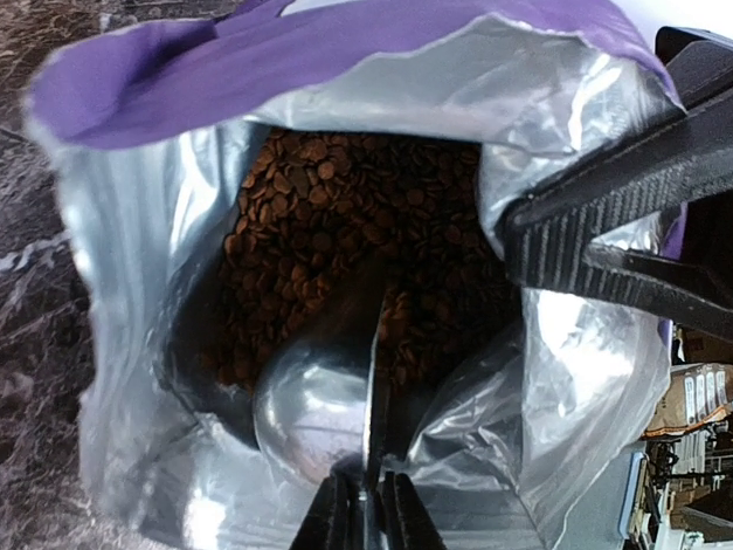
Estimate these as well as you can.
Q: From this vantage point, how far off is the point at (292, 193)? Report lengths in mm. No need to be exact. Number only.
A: 161
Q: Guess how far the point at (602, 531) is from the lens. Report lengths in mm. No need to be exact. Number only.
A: 432
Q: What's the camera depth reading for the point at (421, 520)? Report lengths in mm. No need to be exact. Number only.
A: 68
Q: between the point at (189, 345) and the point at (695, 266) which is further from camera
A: point at (189, 345)
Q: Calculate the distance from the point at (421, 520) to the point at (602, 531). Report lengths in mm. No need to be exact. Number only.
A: 593
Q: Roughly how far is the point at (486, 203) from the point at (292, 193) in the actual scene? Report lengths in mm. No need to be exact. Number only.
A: 107
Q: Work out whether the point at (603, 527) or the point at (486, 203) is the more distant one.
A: point at (603, 527)
